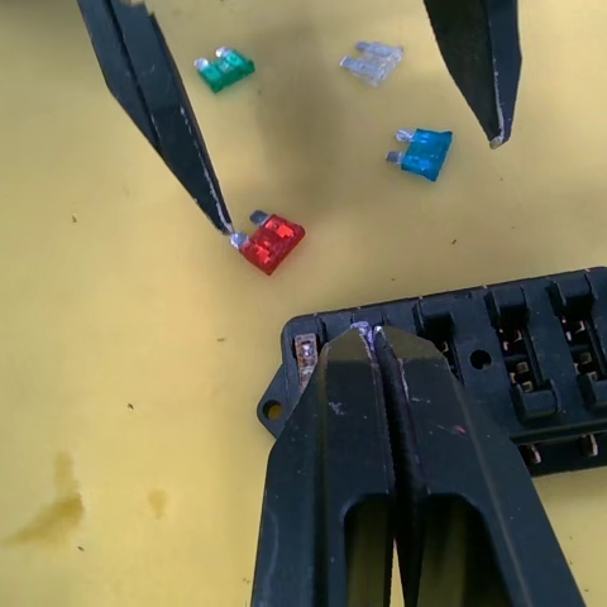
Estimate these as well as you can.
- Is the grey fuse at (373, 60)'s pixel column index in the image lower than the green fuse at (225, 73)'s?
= no
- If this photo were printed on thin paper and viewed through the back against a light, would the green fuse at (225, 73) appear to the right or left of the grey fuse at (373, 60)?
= right
